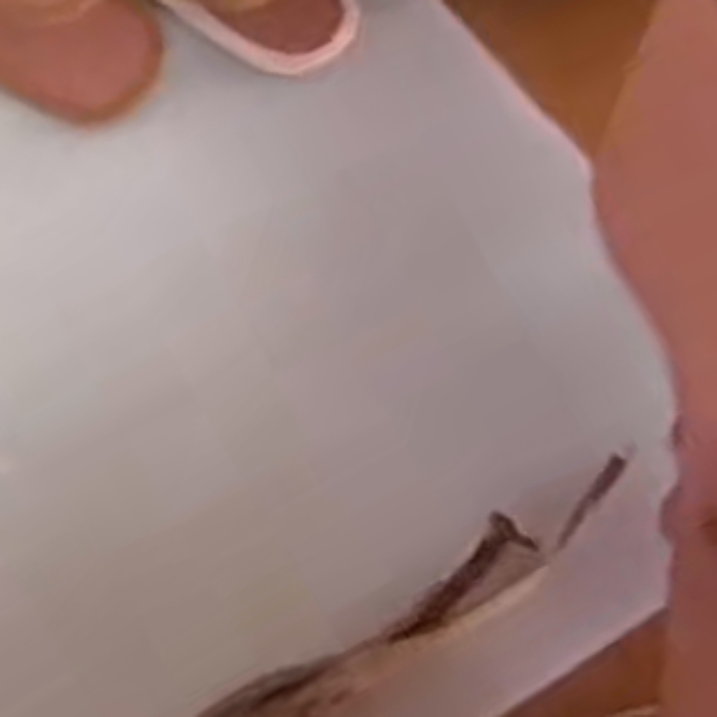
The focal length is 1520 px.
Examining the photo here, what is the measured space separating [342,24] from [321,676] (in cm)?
26.2

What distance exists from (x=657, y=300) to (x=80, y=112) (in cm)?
24.5

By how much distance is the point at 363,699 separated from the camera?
44.5cm

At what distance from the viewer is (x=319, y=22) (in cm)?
58.8

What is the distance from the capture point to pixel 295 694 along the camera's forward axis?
0.446m

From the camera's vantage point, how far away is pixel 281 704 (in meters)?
0.444

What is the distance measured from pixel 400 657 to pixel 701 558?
10.5 centimetres

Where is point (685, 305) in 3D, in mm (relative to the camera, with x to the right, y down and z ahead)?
(91, -15, 420)

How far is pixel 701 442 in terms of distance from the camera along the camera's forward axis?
1.333 feet

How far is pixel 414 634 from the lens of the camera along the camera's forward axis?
1.508ft

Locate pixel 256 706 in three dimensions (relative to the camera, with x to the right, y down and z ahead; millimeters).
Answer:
(-30, 101, 443)

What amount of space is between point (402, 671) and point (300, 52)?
0.249 meters

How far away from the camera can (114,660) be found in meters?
0.511

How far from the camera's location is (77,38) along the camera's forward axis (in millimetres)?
562

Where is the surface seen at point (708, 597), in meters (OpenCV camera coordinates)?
(0.091, 0.062, 0.390)

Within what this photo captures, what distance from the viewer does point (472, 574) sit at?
0.468 m
